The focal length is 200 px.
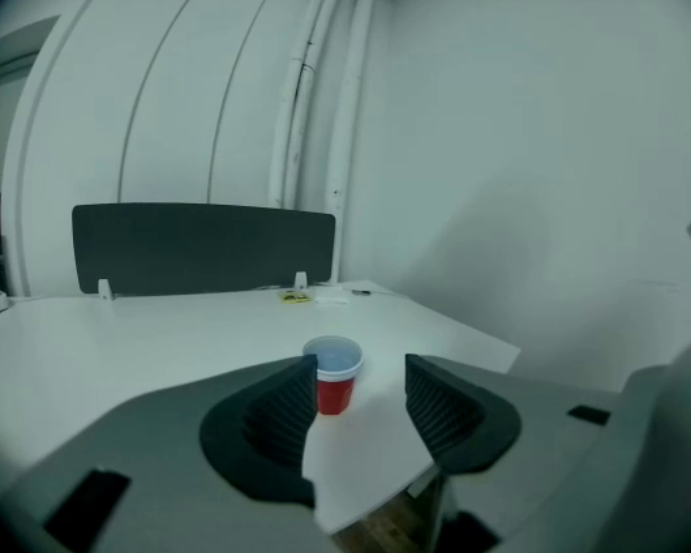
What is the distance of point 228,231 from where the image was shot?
51.2cm

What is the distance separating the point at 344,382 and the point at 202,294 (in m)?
0.537

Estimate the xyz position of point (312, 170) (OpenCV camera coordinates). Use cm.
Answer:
(-13.6, -41.1, 70.5)

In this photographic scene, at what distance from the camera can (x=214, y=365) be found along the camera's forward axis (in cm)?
28.3

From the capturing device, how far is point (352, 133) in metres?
0.662

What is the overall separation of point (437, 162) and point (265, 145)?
0.617m

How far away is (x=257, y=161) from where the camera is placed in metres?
0.598

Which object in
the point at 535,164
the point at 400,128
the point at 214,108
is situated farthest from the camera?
the point at 400,128

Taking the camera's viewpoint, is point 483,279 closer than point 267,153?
Yes

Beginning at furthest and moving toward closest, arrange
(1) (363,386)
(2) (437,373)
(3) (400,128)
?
1. (3) (400,128)
2. (1) (363,386)
3. (2) (437,373)

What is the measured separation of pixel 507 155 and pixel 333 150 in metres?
0.586

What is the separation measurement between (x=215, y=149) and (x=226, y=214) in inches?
10.45

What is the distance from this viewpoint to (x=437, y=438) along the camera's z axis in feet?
0.225

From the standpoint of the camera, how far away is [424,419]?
0.262 feet

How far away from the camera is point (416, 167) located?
66.6 centimetres

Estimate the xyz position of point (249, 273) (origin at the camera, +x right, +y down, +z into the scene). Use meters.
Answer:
(-0.293, -0.007, 0.580)

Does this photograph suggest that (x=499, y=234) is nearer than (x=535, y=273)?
No

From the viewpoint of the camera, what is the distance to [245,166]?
0.586 metres

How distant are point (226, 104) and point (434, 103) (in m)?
0.762

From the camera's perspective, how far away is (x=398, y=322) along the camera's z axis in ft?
1.594

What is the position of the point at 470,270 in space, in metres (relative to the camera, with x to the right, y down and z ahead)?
(0.384, -0.014, 0.540)

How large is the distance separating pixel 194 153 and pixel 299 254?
19.29 inches
